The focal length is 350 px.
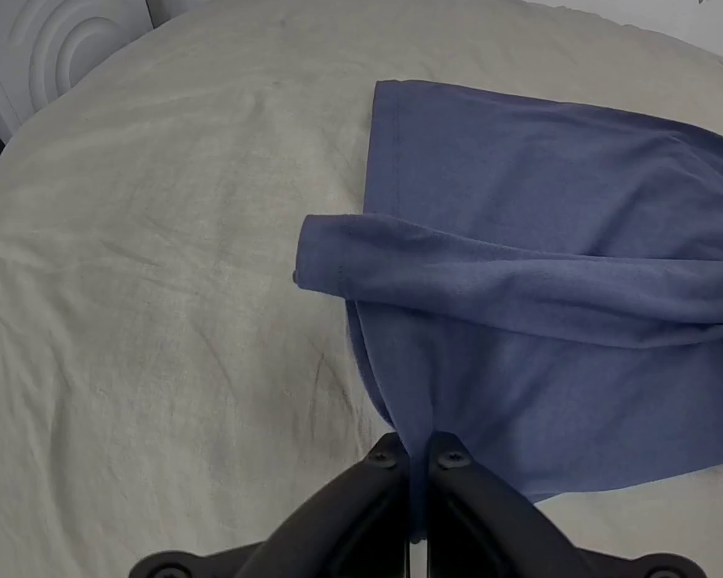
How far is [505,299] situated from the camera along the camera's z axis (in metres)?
0.15

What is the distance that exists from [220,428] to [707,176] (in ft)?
1.29

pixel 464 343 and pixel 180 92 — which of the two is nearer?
pixel 464 343

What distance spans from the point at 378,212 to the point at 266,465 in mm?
143

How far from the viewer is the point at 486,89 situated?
0.28 m

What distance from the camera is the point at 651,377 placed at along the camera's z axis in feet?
0.43

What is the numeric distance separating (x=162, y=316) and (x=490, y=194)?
203 mm

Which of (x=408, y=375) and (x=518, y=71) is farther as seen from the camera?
(x=518, y=71)

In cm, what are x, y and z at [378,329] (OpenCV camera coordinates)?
(0.7, 1.7, 15.1)

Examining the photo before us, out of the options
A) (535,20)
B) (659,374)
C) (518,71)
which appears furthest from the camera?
(535,20)

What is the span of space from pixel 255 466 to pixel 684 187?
0.34 m

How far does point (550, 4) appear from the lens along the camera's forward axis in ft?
2.05

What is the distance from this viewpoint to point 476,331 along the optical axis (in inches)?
5.94

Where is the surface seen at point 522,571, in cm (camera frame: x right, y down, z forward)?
(2.6, 5.1, 4.5)

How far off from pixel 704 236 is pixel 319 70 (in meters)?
0.37

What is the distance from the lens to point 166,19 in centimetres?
82.9

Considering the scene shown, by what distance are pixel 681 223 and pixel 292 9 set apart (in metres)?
0.68

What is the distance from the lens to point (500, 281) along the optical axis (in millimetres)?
148

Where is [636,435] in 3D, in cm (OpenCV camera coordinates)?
(12.4, 7.0, 12.0)

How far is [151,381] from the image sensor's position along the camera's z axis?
0.16 meters

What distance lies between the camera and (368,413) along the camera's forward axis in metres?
0.15

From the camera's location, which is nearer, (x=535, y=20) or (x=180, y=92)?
(x=180, y=92)

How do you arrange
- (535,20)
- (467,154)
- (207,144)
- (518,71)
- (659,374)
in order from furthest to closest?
(535,20), (518,71), (207,144), (467,154), (659,374)
